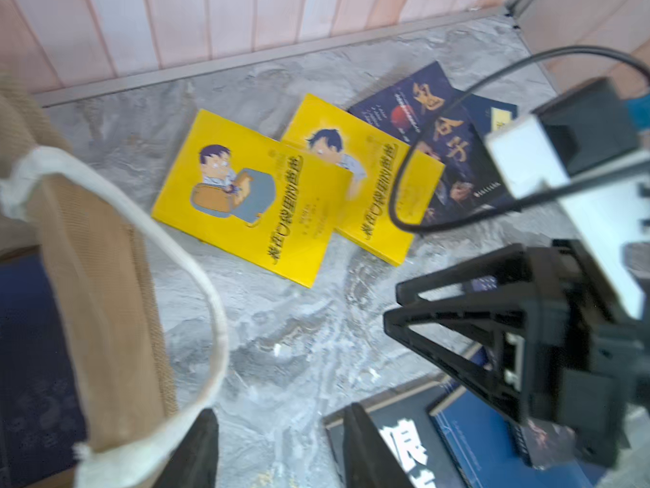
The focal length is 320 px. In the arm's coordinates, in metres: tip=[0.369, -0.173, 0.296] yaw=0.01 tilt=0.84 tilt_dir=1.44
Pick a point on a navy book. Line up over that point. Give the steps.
Navy book: at (17, 364)
Spot straight below the gripper: (243, 378)
Offset right in the image ~ -0.208 m
Offset up in the image ~ 0.014 m
Image right, in the arm's axes = (cos(yaw), sin(yaw)) = (cos(0.01), sin(0.01)) = (1.000, 0.010)
Image up, in the arm's axes = (-sin(yaw), cos(yaw)) = (-0.010, 1.000)
Move = offset right * image right + offset up * image up = -0.208 * (1.000, 0.010) + 0.014 * (-0.010, 1.000) = (-0.208, 0.012) m
Target = tip + move = (0.369, -0.173) + (-0.208, 0.012) = (0.161, -0.161) m
Length of the move = sqrt((-0.208)**2 + 0.012**2) = 0.208 m
Lined up already (within 0.02 m)? 0.208 >= 0.02, so no
